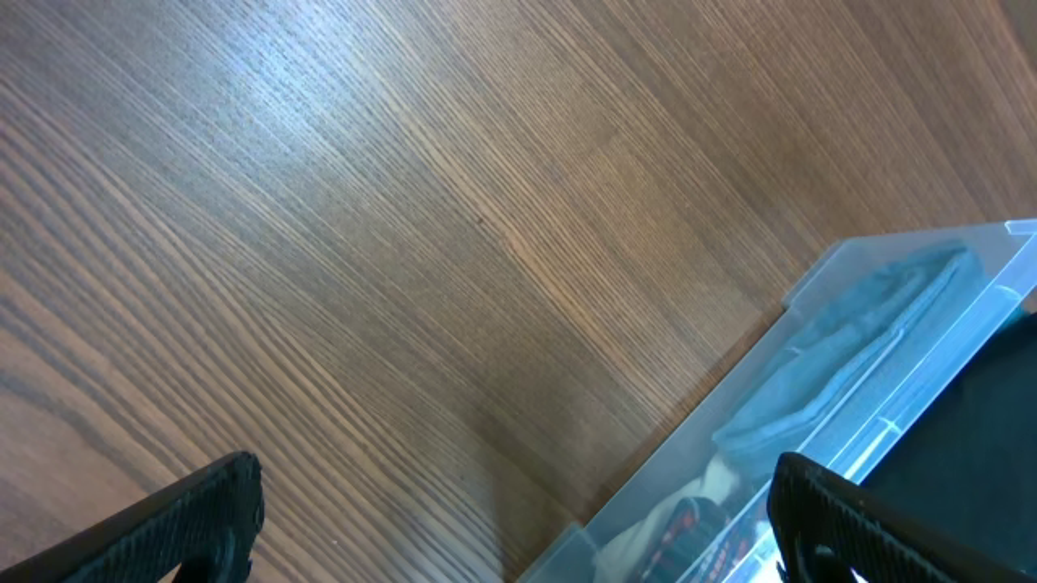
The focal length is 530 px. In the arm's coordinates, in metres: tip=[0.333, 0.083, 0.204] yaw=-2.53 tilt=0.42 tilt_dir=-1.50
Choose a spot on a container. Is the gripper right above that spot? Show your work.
Container: at (810, 300)
Spot straight below the gripper: (434, 314)
Offset right in the picture ≈ 0.239 m
Offset up in the picture ≈ 0.007 m
Picture right, in the arm's axes = (cos(yaw), sin(yaw)) = (cos(-2.53), sin(-2.53)) = (-0.819, -0.574)
Picture up, in the arm's axes = (-sin(yaw), cos(yaw)) = (0.574, -0.819)
Move = offset right × picture right + offset up × picture up = 0.239 × (-0.819, -0.574) + 0.007 × (0.574, -0.819) = (-0.192, -0.143) m
New position = tip + move = (0.333, 0.083) + (-0.192, -0.143) = (0.141, -0.060) m
Length of the move = √((-0.192)² + (-0.143)²) = 0.239 m
Lined up (within 0.02 m)? 0.239 ≥ 0.02, so no
